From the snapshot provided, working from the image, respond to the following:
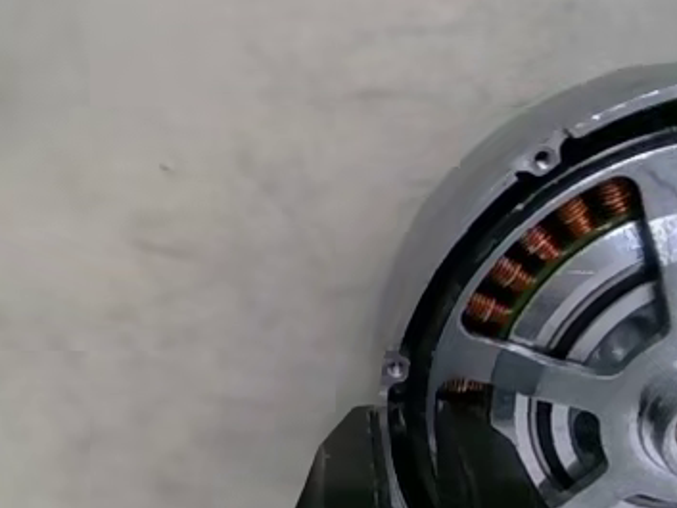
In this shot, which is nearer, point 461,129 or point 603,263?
point 603,263

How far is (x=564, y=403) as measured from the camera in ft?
0.331

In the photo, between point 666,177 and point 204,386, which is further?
point 204,386

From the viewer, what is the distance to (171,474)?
0.431 ft

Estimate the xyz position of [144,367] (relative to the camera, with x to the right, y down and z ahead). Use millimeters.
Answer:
(-33, 19, 129)

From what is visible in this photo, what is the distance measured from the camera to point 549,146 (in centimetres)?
9.4

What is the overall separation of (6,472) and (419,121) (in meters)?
0.093

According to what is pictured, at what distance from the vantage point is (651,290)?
100 mm

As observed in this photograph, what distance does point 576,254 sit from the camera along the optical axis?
0.098 meters

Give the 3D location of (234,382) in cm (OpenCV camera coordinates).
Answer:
(-1.8, 2.2, 13.1)

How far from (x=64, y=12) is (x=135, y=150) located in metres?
0.023

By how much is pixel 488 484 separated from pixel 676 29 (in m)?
0.093

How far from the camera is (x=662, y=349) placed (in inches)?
3.91

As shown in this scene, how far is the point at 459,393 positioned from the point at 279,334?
1.52 inches

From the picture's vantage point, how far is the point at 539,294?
0.100m

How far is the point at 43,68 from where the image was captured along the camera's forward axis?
121mm

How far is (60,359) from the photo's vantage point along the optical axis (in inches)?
4.99

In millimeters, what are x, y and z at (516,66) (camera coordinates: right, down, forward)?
(30, -31, 130)

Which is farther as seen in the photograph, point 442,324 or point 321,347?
point 321,347
